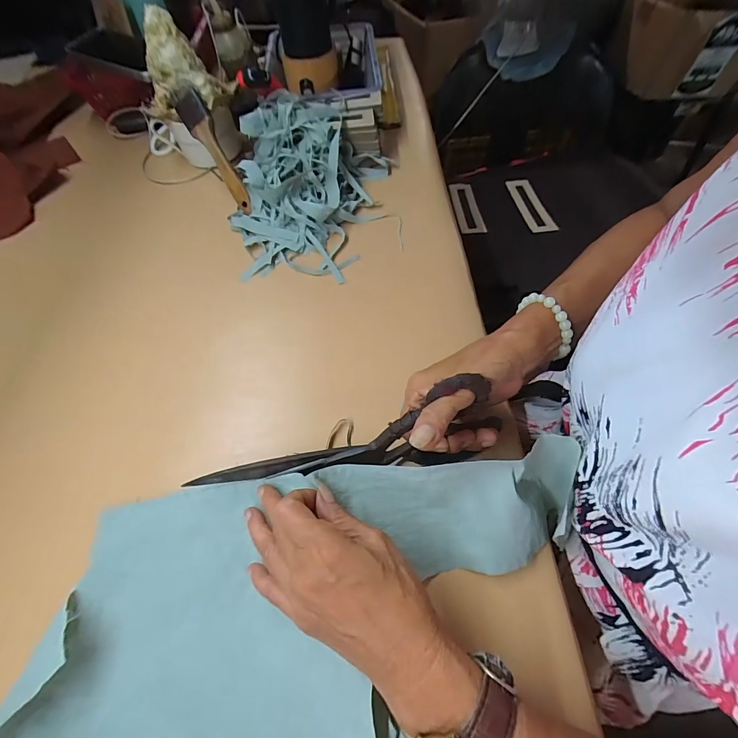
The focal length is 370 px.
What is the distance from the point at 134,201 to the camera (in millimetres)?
518

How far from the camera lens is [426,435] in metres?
0.22

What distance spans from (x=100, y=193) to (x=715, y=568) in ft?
2.37

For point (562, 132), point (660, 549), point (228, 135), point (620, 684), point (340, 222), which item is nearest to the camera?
point (660, 549)

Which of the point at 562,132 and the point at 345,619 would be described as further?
the point at 562,132

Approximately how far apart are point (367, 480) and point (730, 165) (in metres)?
0.25

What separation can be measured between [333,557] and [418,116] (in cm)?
63.4

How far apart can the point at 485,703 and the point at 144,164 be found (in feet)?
2.26

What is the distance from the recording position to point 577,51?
29.62 inches

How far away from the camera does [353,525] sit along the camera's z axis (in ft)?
0.76

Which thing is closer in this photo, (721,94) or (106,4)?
(106,4)

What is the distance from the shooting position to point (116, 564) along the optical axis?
0.27 meters

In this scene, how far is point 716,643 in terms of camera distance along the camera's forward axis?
15.2cm

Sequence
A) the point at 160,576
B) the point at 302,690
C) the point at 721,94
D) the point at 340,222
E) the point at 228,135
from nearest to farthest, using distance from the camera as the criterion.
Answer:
the point at 302,690, the point at 160,576, the point at 340,222, the point at 228,135, the point at 721,94

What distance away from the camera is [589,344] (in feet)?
0.73

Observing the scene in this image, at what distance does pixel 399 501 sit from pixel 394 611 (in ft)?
0.27

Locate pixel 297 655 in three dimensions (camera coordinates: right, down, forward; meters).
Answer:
(-0.045, 0.179, 0.233)

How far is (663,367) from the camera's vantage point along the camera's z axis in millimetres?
177

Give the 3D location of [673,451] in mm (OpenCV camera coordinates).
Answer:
(128, 35, 157)

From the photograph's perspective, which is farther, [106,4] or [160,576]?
[106,4]

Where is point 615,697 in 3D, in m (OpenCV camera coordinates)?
(0.200, 0.266, 0.302)

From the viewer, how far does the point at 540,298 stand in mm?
276
